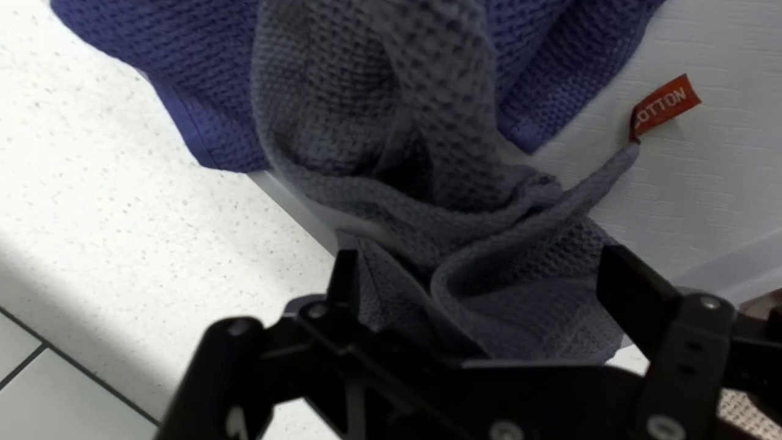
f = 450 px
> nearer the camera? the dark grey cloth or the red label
The dark grey cloth.
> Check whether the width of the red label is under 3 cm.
Yes.
